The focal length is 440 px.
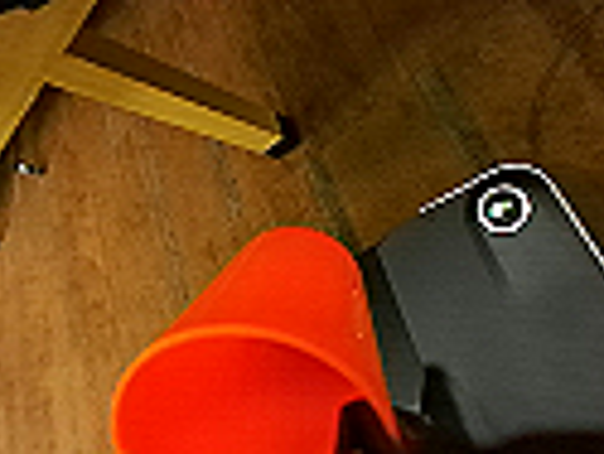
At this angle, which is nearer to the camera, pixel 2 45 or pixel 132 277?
pixel 2 45

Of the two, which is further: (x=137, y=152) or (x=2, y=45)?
(x=137, y=152)

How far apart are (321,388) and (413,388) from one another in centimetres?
41.2

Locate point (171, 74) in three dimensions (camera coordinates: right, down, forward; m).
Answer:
(-0.247, -0.290, 0.833)

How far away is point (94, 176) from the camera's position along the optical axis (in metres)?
1.797

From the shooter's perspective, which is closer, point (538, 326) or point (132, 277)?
point (538, 326)

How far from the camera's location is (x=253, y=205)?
3.844 ft

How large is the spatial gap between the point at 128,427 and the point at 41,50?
431 mm

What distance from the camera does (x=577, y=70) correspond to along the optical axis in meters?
0.723

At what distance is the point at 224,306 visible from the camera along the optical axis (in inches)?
6.27

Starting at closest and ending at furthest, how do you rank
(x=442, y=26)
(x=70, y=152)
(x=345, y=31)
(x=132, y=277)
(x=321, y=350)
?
(x=321, y=350)
(x=442, y=26)
(x=345, y=31)
(x=132, y=277)
(x=70, y=152)

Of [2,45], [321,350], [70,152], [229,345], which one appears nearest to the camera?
[321,350]

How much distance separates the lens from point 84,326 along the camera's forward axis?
1.731 meters

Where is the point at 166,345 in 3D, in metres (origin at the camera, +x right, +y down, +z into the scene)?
(-0.041, 0.036, 0.133)

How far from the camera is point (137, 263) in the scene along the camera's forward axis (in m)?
1.520

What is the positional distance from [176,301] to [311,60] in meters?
0.816

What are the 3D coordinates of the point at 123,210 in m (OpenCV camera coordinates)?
(-0.657, -0.062, 1.619)

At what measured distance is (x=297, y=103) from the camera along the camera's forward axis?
1106mm

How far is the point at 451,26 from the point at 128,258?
4.147 ft

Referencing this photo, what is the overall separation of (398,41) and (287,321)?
0.919m

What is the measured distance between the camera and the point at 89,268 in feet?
5.748

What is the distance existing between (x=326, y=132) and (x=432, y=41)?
301 mm

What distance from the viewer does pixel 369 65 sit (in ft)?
3.206
